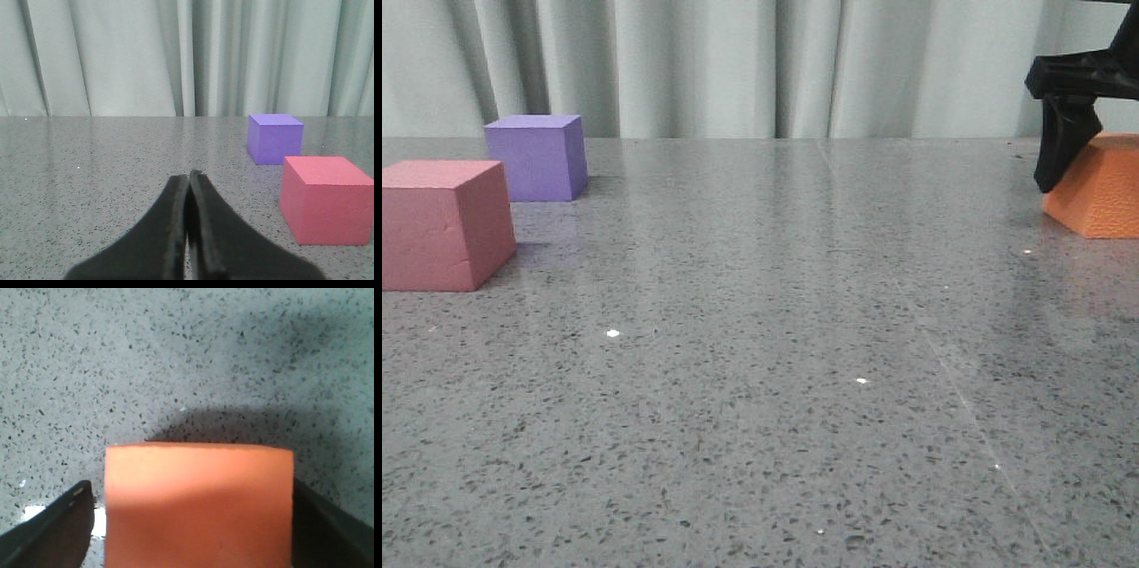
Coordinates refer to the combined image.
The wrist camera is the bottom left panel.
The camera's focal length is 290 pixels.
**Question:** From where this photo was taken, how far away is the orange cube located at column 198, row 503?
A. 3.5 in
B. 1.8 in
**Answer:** A

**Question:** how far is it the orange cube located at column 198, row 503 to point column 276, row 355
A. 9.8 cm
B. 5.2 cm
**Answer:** A

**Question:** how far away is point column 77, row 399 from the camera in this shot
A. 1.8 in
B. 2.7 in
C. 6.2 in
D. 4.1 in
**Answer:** C

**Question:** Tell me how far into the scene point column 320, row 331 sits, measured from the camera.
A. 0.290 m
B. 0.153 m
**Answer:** B

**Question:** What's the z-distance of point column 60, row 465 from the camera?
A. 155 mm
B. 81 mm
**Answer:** A

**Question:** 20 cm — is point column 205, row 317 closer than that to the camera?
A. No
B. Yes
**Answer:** B

